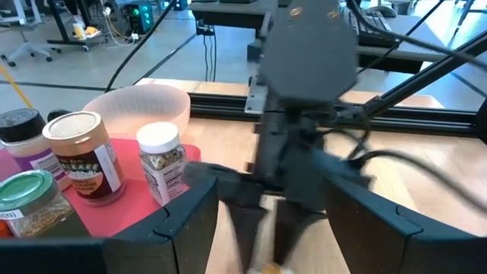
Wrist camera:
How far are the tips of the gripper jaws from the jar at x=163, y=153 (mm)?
around 181 millimeters
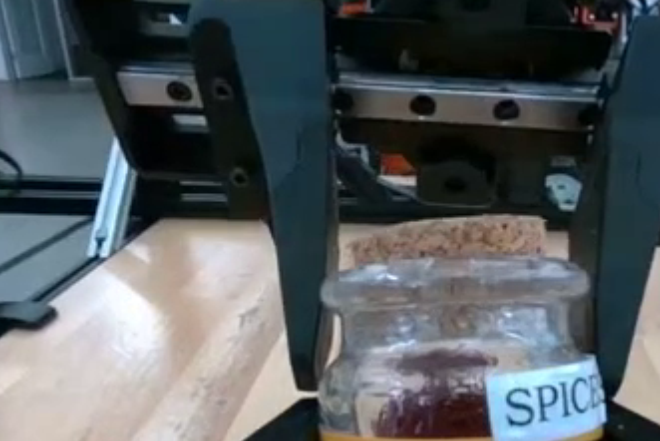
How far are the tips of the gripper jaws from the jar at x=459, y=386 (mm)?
around 29 millimeters
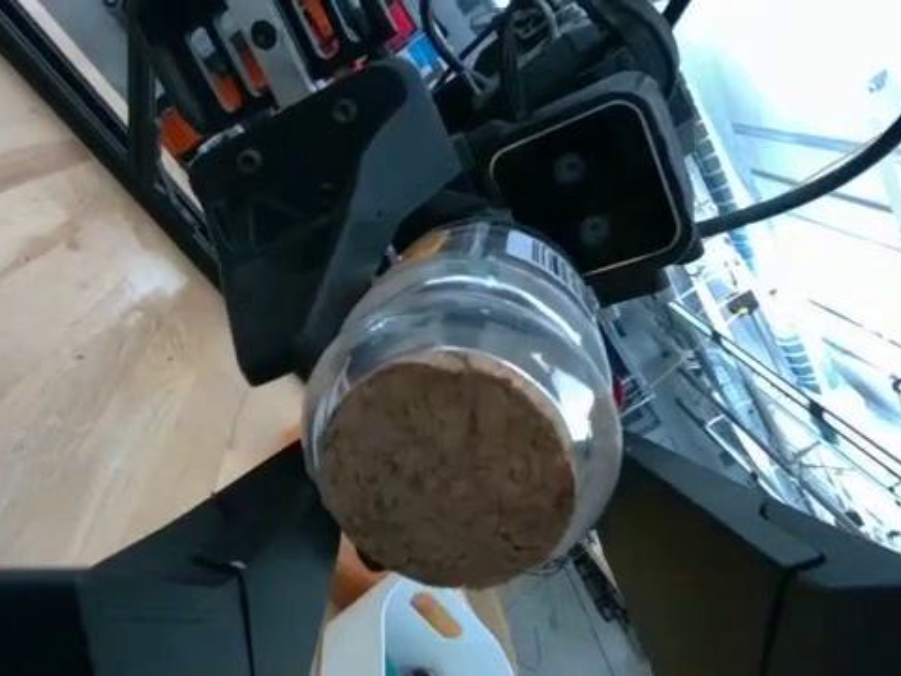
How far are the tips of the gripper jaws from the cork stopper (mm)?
around 35 millimeters
